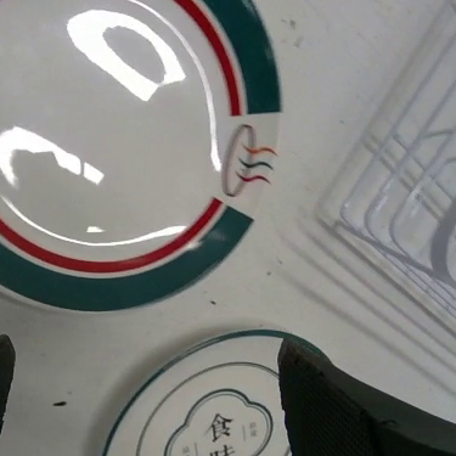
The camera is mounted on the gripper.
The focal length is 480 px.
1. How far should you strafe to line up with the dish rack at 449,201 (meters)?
Right by 0.229 meters.
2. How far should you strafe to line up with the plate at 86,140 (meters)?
Left by 0.037 meters.
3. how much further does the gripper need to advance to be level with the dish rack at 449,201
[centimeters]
21.3 centimeters.
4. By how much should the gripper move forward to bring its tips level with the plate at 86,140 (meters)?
0.147 meters.
